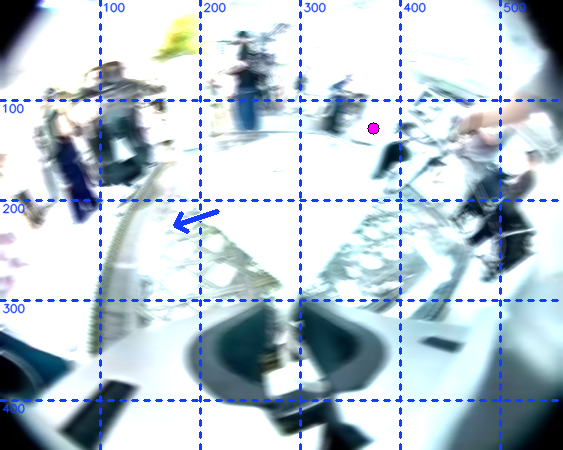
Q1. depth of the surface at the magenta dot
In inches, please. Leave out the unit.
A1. 116.0

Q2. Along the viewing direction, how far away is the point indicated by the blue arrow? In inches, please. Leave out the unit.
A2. 6.5

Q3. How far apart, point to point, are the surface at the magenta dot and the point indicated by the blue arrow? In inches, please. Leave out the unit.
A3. 179.5

